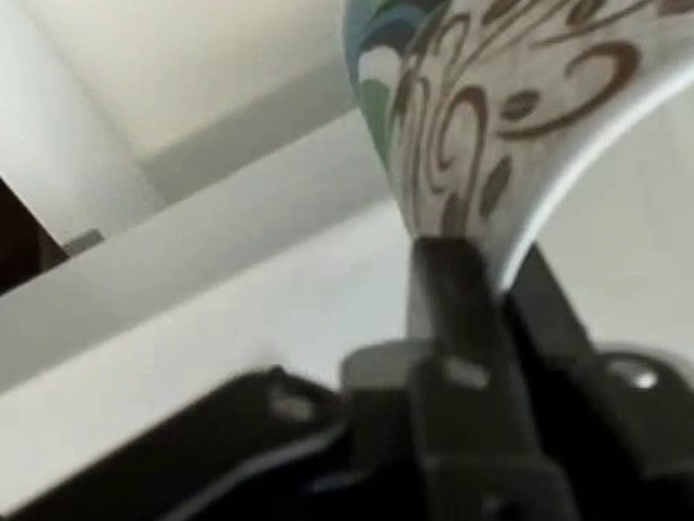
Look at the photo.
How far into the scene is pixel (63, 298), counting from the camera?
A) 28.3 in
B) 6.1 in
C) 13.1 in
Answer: C)
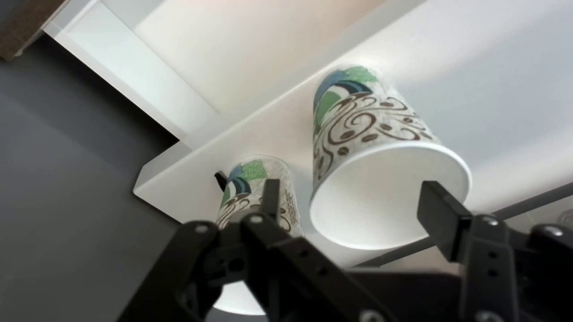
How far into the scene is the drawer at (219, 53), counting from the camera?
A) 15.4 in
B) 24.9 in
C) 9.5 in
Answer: A)
